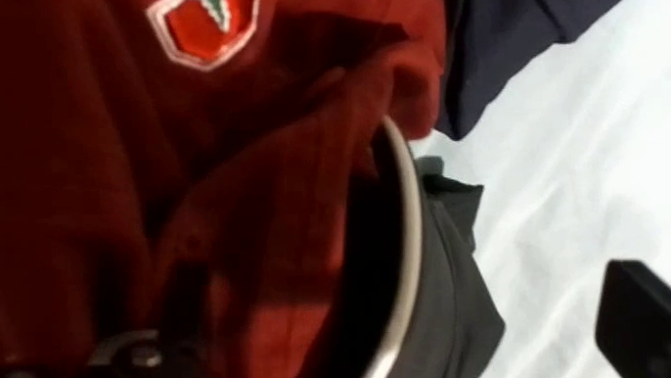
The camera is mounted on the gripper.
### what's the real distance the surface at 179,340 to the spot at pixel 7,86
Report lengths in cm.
About 5.6 cm

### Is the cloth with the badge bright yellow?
No, it's red.

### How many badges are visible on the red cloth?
One.

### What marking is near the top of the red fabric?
It has a badge with a pale border and a green shape on an orange-red background.

